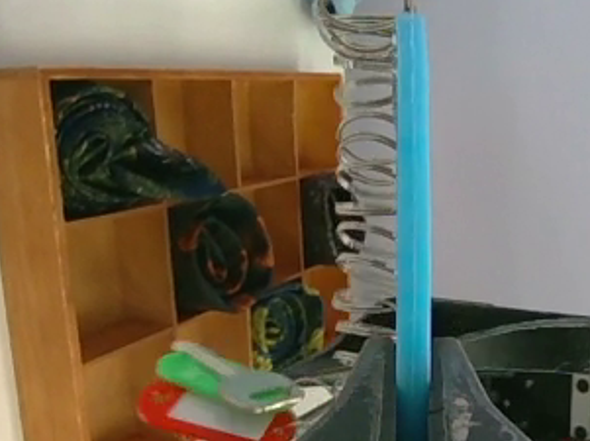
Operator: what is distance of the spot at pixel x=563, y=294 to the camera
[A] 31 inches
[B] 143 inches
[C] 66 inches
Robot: A
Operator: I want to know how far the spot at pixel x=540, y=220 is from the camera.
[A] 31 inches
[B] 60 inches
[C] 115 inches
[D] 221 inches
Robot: A
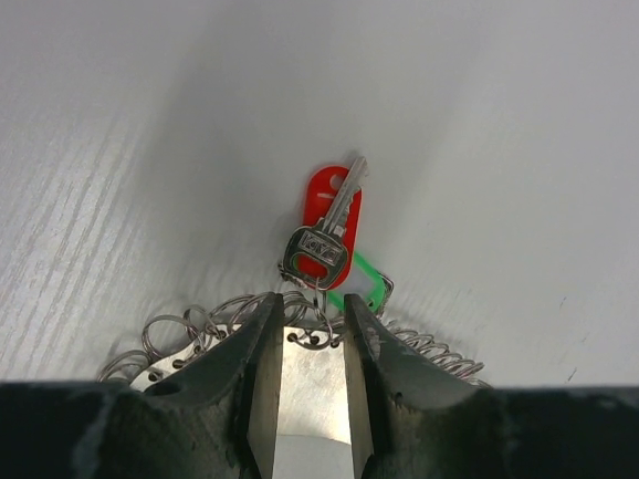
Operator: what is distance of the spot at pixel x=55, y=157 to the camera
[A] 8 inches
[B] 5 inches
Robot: B
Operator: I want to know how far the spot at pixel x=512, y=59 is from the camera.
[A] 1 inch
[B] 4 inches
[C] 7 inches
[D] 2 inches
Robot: C
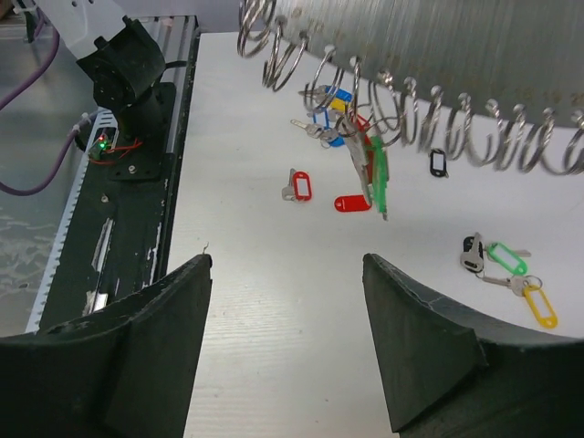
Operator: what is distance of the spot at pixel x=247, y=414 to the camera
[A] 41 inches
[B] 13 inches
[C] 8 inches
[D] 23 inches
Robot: B
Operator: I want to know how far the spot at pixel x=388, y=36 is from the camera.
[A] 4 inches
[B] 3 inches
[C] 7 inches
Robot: A
